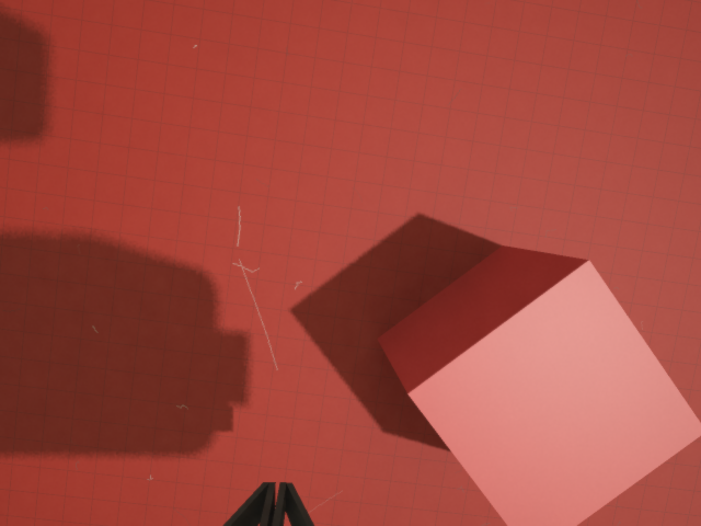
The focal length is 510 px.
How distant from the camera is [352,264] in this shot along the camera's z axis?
0.16m

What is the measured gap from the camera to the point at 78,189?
0.15m

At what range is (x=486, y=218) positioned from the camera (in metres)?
0.16

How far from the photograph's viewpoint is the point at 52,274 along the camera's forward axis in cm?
15.1

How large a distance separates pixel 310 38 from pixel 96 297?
102 mm

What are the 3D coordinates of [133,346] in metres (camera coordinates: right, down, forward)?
(-0.068, 0.026, 0.155)

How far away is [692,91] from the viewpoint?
16.2 cm

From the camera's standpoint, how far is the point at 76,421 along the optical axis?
0.16m

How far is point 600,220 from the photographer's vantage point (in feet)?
0.54

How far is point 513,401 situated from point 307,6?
0.12 metres

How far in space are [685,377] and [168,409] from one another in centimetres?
16.8

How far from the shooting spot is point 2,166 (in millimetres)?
147

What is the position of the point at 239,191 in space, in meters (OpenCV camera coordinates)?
(-0.034, -0.022, 0.153)

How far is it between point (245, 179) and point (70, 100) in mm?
56
